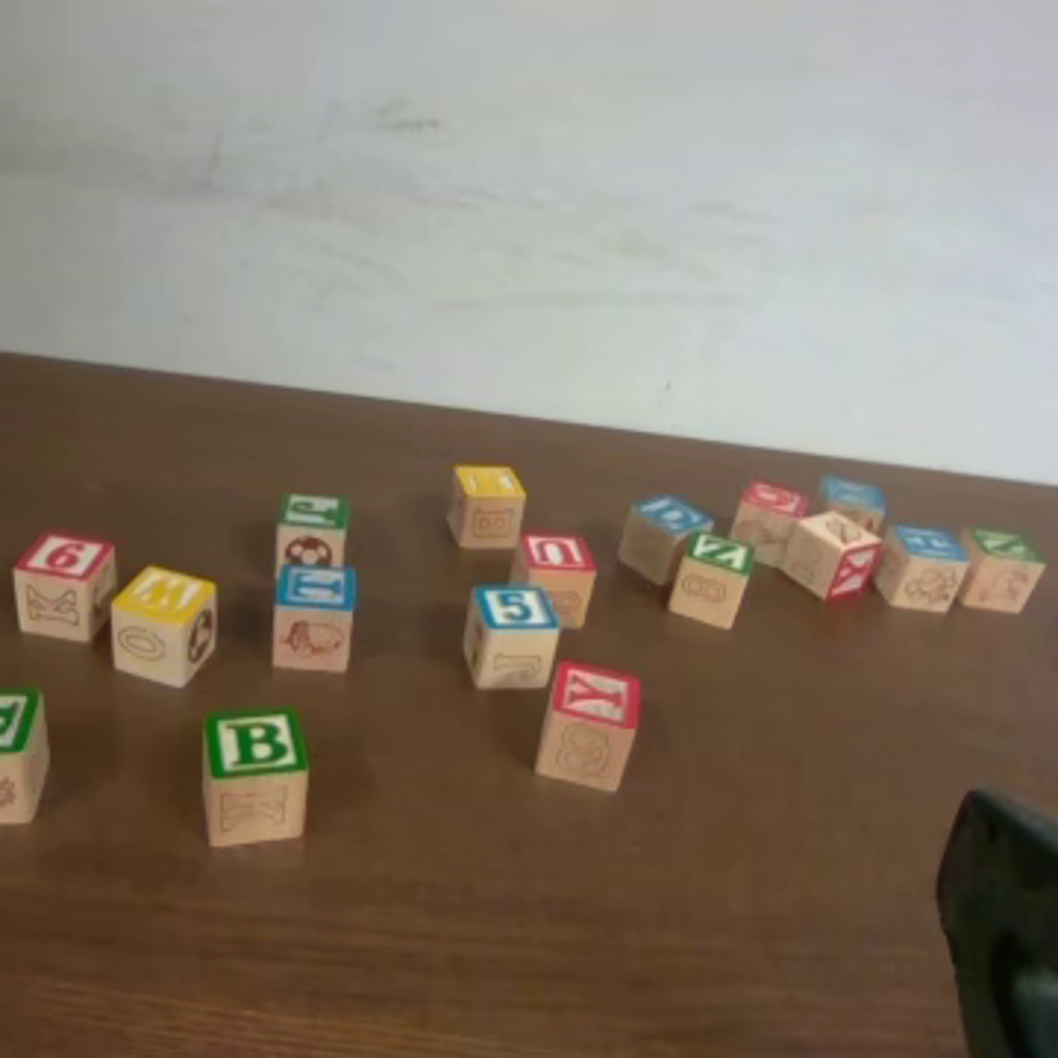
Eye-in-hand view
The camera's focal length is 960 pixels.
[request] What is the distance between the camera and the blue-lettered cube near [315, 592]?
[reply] Roughly 14.6 inches from the viewpoint.
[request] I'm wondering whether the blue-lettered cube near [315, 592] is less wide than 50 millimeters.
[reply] Yes.
